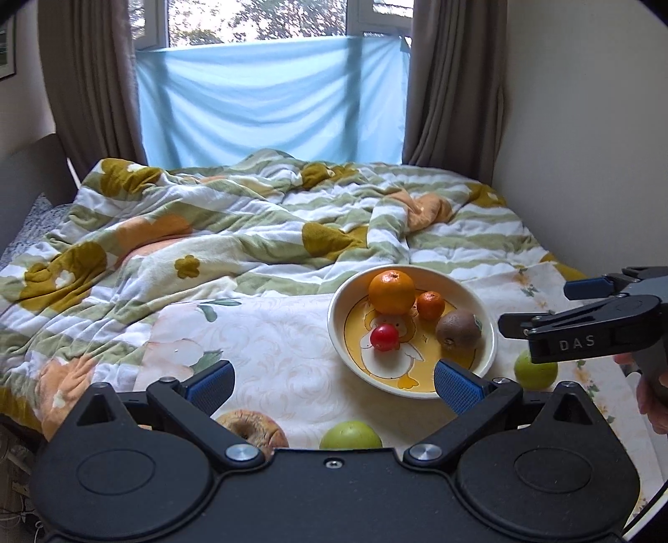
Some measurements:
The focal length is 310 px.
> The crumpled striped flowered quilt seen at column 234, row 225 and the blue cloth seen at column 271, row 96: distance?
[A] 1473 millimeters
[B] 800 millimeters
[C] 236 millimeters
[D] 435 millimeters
B
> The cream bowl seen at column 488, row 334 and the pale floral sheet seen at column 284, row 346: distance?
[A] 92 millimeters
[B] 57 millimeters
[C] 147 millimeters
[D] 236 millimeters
D
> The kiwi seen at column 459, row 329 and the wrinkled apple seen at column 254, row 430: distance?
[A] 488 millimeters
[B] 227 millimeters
B
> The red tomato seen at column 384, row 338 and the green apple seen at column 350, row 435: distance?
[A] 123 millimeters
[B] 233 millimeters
A
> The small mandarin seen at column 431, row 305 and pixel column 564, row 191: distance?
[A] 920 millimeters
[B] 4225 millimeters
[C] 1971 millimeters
A
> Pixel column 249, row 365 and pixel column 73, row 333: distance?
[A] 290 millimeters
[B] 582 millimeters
B
